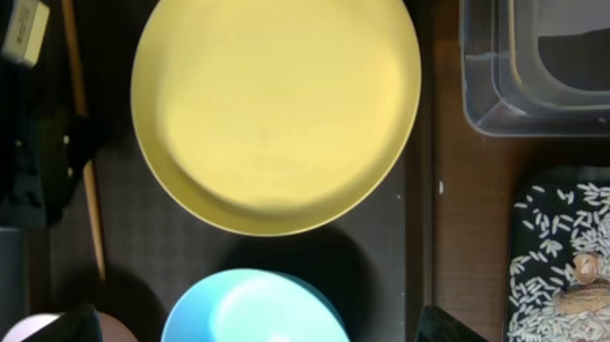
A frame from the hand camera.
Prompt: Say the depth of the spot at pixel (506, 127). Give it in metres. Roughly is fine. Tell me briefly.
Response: Somewhere near 0.25 meters.

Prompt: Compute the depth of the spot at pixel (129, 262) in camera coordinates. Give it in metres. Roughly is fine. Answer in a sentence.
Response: It's about 0.31 meters away.

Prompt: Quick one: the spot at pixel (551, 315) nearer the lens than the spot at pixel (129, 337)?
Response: yes

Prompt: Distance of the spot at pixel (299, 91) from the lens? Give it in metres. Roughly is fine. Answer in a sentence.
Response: The spot at pixel (299, 91) sits about 0.28 meters away.

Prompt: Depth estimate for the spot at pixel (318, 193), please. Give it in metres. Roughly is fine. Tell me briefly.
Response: 0.27 meters from the camera.

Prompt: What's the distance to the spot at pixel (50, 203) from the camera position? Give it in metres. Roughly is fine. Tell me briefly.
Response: 0.23 meters, roughly.

